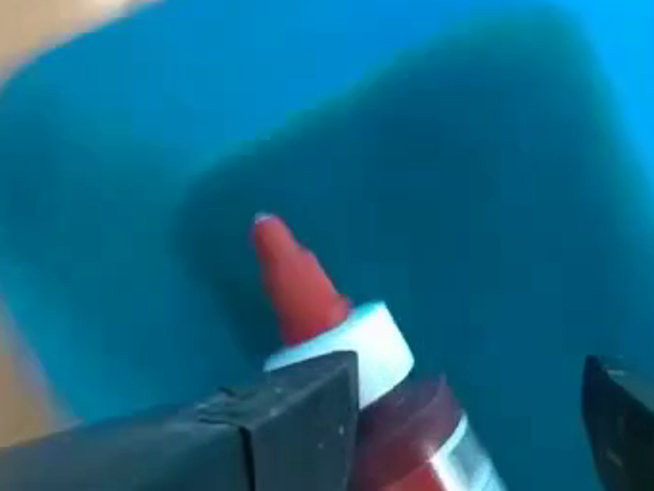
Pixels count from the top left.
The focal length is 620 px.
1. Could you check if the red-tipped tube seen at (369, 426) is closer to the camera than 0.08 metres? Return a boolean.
false
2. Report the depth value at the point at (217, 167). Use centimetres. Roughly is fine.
Around 14 centimetres.
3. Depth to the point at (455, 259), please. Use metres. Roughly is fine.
The depth is 0.14 metres.
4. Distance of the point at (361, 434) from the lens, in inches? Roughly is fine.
The camera is 4 inches from the point at (361, 434).
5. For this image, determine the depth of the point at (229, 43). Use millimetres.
135 millimetres or so.
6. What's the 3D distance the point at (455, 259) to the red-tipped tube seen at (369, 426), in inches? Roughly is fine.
About 2 inches, straight-line.
